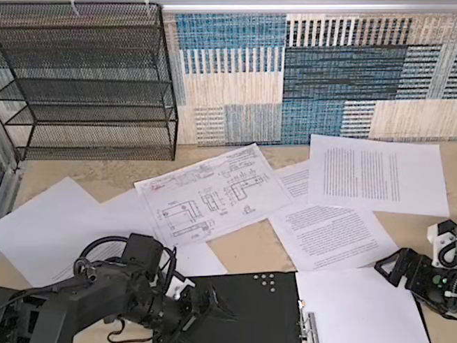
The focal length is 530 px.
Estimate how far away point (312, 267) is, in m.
1.028
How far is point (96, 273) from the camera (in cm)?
67.9
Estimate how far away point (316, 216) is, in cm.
111.1
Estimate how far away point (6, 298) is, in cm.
52.0
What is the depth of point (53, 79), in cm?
112.6
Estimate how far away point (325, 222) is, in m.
1.102
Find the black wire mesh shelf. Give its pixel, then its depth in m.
(67, 81), 1.128 m
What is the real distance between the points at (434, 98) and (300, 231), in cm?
43.6
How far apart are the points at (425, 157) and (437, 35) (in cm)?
27.9
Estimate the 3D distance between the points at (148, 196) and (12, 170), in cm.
35.7
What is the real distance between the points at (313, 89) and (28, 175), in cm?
66.9
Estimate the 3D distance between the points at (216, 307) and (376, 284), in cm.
33.9
